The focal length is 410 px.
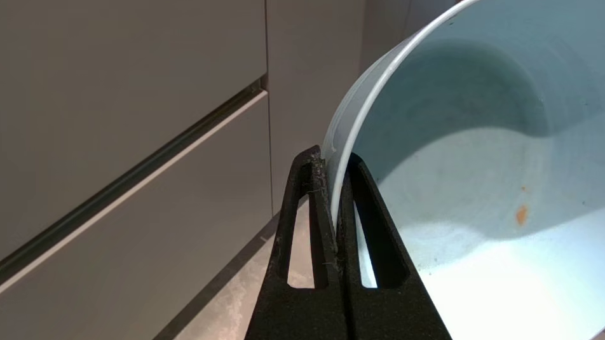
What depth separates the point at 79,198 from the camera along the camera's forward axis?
404mm

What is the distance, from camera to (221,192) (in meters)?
0.624

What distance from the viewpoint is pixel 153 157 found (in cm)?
47.7

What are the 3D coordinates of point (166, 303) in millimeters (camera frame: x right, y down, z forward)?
(-213, 209, 634)

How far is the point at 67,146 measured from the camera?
36.7 cm

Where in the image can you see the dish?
(520,189)

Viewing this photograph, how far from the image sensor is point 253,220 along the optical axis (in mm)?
766

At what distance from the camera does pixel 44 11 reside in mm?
302

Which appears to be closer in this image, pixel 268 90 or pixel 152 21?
pixel 152 21

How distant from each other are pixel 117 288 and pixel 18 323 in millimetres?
120

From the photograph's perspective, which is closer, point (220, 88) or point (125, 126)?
point (125, 126)

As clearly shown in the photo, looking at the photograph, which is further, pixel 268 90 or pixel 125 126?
pixel 268 90

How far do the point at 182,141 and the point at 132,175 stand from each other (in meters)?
0.073

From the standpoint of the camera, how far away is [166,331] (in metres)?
0.761

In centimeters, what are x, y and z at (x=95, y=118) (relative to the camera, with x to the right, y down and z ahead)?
(-19.3, -4.7, 37.9)

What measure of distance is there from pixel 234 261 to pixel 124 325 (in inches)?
12.79

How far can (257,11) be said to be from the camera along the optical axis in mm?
505

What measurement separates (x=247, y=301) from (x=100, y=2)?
24.49 inches
